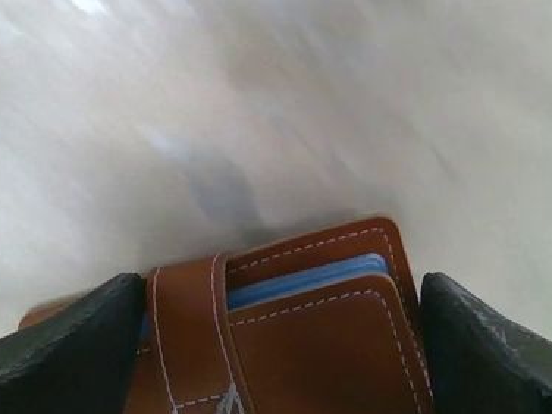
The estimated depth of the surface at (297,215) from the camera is 153 millimetres.
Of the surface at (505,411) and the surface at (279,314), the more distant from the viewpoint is the surface at (279,314).
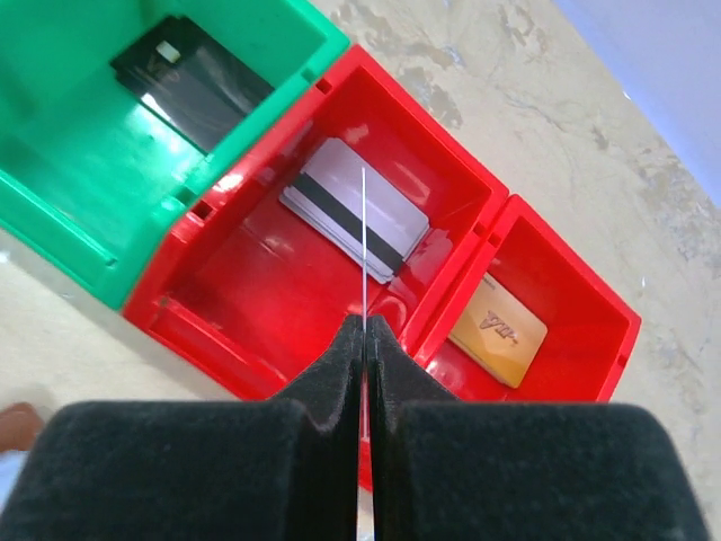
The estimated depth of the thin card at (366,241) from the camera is 289 millimetres.
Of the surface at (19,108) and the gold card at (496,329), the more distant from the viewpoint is the gold card at (496,329).
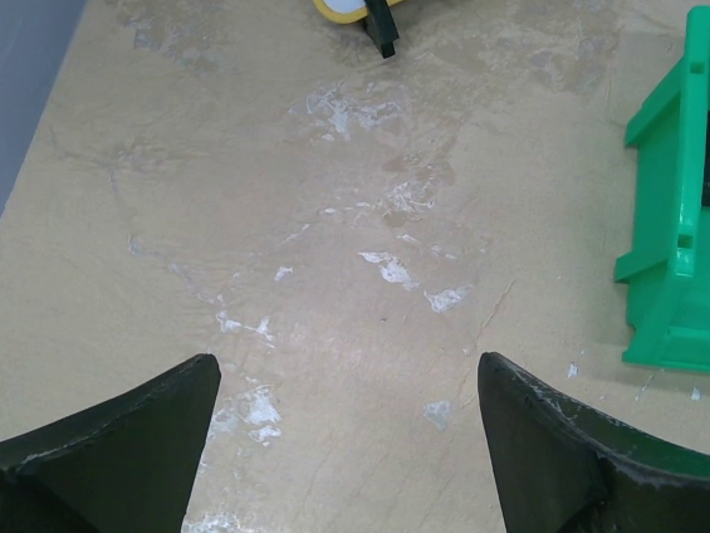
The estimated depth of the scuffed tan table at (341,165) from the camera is 336 millimetres.
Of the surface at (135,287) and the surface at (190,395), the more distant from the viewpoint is the surface at (135,287).
